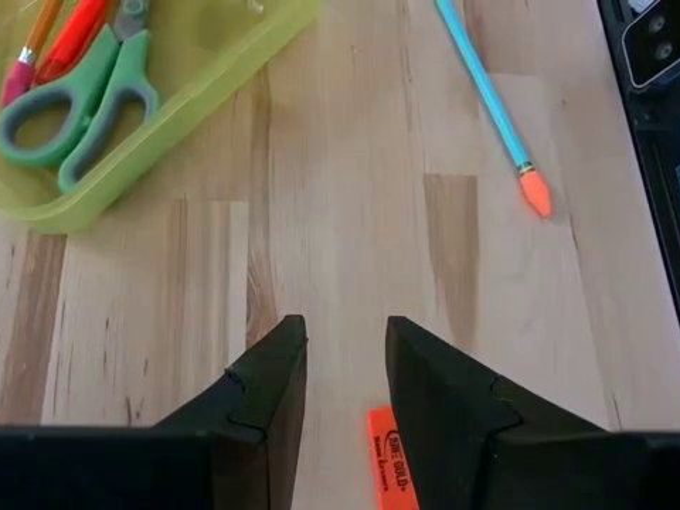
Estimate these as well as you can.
[request] Under 0.31 metres from the camera, the small red eraser near (393, 461)?
[reply] Yep.
[request] Depth of the spot at pixel (44, 271) from the viewer, in metres? Leave out the unit.
[reply] 0.218
[request] Next, the distance between the small red eraser near (393, 461) and the spot at pixel (67, 388). [metres] Leave out the unit.
[reply] 0.156
